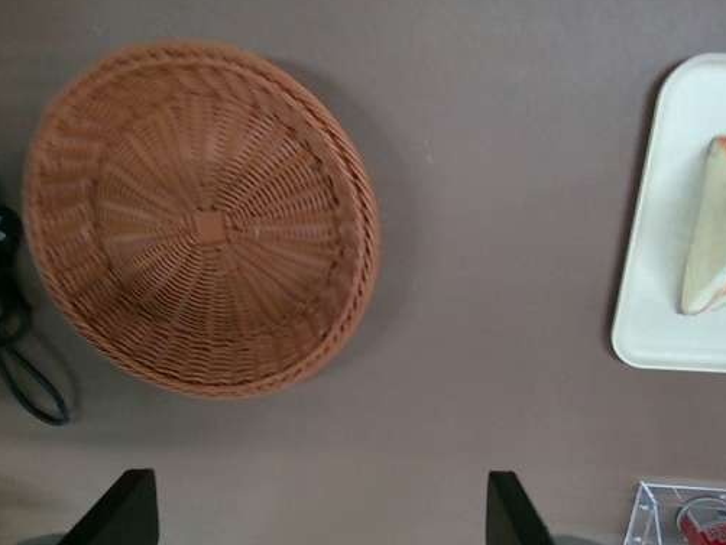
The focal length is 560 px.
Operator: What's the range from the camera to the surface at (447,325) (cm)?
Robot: 52.1 cm
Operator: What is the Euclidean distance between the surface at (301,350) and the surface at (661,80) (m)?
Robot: 0.367 m
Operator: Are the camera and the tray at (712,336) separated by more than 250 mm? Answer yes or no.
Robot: Yes
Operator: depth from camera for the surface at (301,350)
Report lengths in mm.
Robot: 490 mm
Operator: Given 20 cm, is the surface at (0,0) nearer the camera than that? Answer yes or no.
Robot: No
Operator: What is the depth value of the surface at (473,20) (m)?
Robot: 0.444 m
